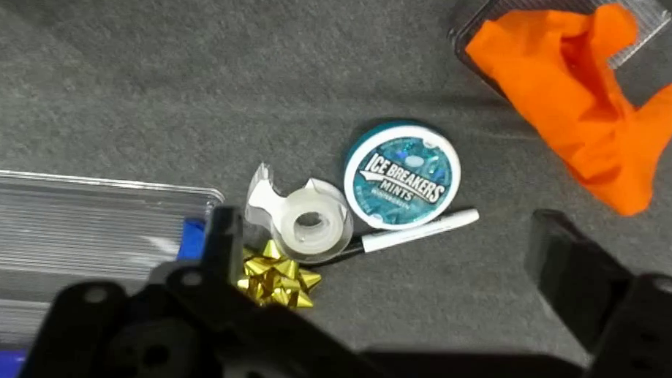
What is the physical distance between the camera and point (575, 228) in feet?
0.489

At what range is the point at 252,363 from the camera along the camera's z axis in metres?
0.089

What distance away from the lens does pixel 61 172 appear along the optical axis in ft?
1.170

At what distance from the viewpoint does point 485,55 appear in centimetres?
28.0

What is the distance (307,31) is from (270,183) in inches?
4.33

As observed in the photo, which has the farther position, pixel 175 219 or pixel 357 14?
pixel 175 219

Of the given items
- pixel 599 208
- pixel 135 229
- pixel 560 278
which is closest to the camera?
pixel 560 278

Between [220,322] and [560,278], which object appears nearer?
[220,322]

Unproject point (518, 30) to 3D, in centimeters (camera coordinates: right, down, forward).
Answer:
(9.3, -8.2, 28.2)

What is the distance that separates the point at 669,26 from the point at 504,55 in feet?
0.454

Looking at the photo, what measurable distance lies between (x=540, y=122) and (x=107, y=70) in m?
0.255

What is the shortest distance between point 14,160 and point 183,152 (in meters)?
0.114

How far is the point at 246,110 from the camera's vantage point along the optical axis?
35.1 cm

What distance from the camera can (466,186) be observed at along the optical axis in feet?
1.310

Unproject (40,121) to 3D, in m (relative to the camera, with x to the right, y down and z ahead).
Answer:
(-0.195, -0.045, 0.337)

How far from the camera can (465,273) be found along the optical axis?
1.441 feet

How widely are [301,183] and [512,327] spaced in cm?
23.1

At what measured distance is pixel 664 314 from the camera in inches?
4.17

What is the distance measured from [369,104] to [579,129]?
0.429 feet

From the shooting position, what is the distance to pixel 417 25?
0.337 meters

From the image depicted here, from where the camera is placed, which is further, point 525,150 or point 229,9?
point 525,150

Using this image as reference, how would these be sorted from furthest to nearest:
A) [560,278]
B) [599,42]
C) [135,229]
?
[135,229] > [599,42] > [560,278]

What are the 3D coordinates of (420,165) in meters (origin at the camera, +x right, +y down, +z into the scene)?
(0.056, -0.016, 0.365)
